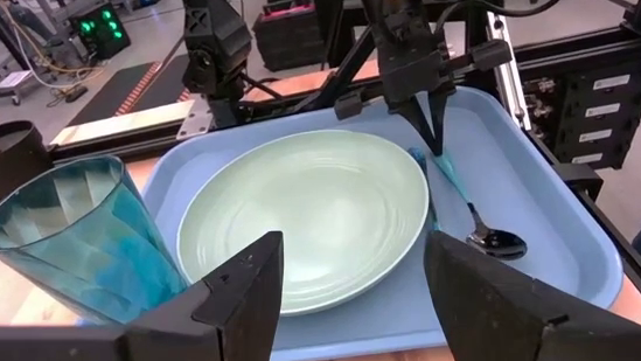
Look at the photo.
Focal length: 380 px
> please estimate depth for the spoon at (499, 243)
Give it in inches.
12.5
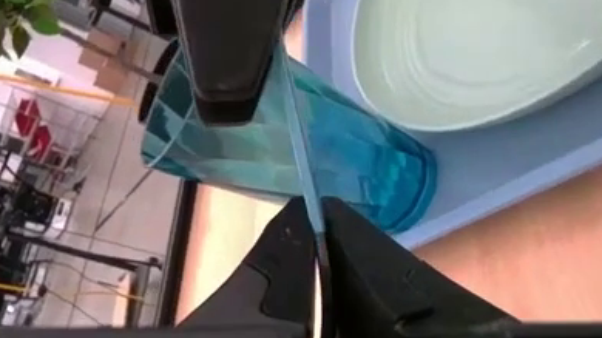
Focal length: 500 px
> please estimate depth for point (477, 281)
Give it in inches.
10.3
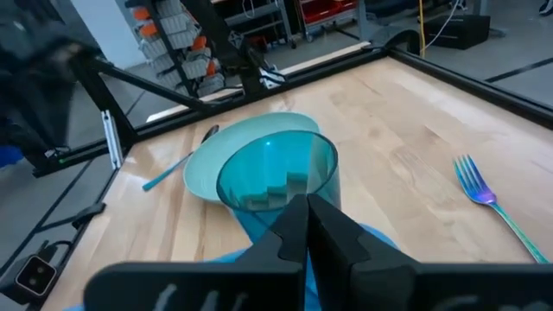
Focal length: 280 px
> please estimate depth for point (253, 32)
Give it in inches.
138.4
